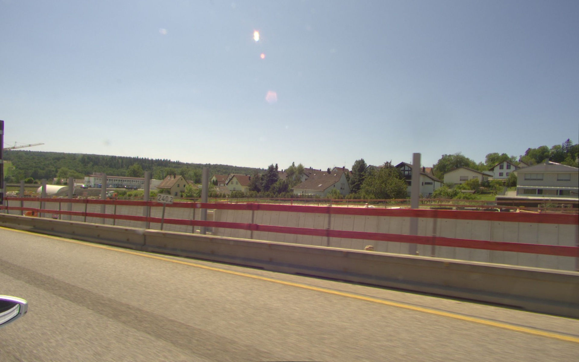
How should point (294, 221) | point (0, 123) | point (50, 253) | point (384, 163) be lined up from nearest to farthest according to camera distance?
point (50, 253), point (0, 123), point (294, 221), point (384, 163)

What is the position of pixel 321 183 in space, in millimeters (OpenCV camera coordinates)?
(7961, -655, 74178)

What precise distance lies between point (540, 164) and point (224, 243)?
216 feet

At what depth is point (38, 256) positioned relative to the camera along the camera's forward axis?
665cm

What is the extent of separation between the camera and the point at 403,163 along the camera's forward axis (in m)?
79.9

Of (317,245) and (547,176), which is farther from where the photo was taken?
(547,176)

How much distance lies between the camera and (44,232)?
1045 cm

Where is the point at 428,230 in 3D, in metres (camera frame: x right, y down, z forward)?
(13.70, 4.13, 29.22)

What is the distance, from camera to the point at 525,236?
2507 centimetres

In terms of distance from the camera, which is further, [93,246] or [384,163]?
[384,163]

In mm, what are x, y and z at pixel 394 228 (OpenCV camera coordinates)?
(10951, 4202, 30953)

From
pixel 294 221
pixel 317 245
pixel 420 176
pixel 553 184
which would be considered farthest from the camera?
pixel 553 184

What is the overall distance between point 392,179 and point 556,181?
3045 cm

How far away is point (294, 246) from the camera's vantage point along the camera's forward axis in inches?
1433

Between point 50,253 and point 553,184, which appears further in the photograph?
point 553,184

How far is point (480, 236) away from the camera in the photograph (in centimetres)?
2678

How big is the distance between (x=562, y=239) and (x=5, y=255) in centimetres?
3322

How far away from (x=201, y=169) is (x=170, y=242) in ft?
27.8

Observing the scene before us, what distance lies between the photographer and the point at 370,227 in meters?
32.2

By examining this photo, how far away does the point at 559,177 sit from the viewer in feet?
188

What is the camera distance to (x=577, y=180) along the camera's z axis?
5566 cm

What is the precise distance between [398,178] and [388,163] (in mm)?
14042

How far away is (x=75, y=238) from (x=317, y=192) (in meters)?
62.6
